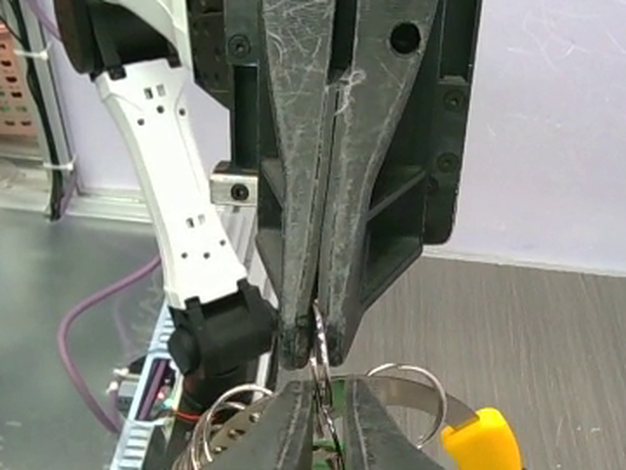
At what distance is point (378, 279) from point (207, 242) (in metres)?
0.389

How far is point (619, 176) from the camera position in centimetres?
84.3

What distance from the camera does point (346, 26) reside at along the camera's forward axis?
17.7cm

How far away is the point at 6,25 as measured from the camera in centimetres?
77.4

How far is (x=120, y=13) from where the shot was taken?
20.60 inches

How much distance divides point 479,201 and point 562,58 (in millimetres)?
203

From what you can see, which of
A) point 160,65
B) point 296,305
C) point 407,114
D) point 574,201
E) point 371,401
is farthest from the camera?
point 574,201

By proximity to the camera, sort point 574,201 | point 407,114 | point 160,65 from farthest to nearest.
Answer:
point 574,201 → point 160,65 → point 407,114

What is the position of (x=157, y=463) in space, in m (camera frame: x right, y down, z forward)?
(-0.144, 0.211, 0.616)

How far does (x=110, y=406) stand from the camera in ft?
2.175

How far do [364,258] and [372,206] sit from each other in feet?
0.055

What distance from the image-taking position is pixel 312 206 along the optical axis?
160mm

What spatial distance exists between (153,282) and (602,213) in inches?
22.50

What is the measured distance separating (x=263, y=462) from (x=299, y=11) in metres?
0.118

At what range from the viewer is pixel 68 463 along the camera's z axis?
61.1cm

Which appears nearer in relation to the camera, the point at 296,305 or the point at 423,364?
the point at 296,305

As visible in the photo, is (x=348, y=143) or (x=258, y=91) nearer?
(x=348, y=143)

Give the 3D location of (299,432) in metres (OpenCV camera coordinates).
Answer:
(-0.002, 0.033, 0.111)

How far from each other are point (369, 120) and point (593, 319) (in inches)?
28.40

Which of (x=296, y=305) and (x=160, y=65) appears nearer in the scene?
(x=296, y=305)

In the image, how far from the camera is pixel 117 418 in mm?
653

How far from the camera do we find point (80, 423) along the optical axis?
2.119 ft

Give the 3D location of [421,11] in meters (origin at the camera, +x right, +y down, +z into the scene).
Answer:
(0.027, -0.054, 0.172)
